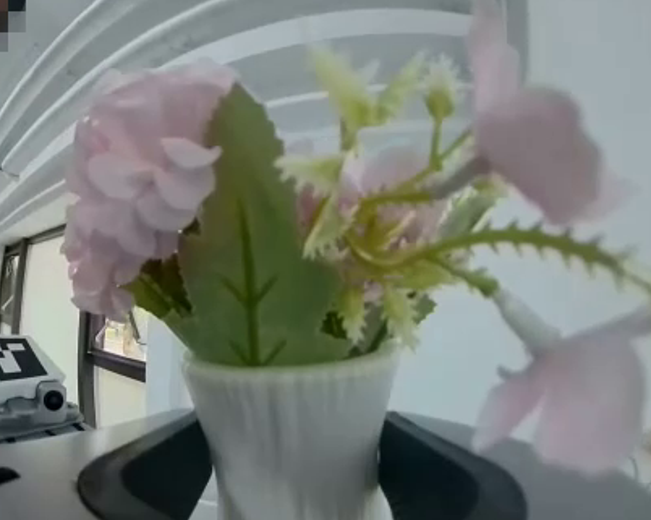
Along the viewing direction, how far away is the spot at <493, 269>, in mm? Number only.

542

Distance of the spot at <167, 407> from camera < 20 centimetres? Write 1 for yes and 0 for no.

0

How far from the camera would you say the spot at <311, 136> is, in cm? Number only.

71.5

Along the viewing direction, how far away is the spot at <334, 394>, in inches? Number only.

2.2

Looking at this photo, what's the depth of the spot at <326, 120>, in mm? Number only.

723

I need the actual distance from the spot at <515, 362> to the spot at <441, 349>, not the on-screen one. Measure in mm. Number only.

192

